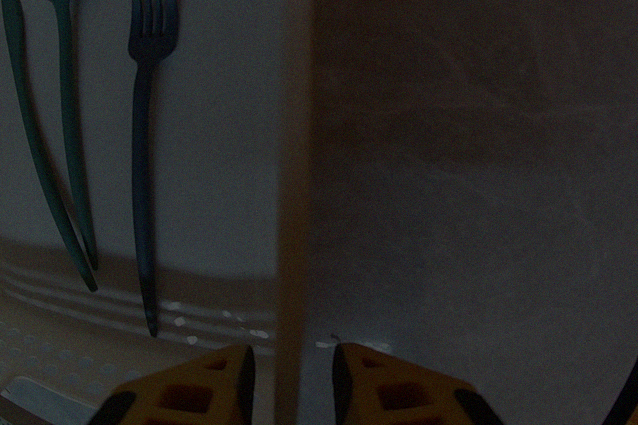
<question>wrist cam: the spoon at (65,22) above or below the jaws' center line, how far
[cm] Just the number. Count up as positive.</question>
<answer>7.7</answer>
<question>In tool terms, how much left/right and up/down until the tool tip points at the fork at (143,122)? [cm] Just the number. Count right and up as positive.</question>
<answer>[-6.3, 3.0]</answer>
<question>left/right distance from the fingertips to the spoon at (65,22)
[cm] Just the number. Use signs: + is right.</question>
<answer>-10.8</answer>
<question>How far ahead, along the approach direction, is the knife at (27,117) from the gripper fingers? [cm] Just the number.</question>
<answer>9.3</answer>
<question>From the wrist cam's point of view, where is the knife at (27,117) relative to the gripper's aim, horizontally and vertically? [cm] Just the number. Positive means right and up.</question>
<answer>[-13.7, 3.3]</answer>
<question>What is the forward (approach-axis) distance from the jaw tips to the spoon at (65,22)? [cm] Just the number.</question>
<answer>10.3</answer>
